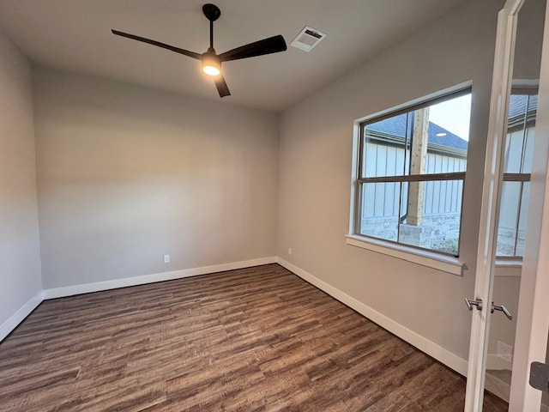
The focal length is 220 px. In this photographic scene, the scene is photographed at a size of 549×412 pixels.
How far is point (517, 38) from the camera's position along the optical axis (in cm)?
101

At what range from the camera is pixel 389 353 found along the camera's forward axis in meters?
1.95

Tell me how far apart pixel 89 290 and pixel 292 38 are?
12.8ft

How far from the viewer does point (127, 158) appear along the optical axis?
3111mm

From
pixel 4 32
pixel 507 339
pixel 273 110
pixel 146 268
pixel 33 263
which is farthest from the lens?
pixel 273 110

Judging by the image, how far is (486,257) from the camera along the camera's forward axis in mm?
1104

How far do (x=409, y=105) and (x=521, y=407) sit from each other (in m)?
2.21

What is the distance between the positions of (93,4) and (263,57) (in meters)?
1.47

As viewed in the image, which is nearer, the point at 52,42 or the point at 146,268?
the point at 52,42

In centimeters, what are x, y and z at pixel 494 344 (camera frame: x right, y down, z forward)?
(104, 65, 105)

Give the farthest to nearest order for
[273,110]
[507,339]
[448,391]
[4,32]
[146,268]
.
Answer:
1. [273,110]
2. [146,268]
3. [4,32]
4. [448,391]
5. [507,339]

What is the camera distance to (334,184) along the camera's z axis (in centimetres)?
293

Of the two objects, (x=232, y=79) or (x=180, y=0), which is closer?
(x=180, y=0)

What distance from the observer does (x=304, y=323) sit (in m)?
2.37

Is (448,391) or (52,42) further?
(52,42)

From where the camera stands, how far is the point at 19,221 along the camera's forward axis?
2.32 m

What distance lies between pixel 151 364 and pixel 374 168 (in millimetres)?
2867

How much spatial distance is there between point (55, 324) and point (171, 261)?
1386 millimetres

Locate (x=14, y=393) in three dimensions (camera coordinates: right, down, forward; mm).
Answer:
(-1763, 1269, 1510)

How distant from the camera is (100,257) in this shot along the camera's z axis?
3.04 meters

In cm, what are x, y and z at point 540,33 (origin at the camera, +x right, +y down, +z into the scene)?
(94, -61, 79)

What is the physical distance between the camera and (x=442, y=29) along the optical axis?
181cm

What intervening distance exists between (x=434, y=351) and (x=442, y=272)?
2.24ft
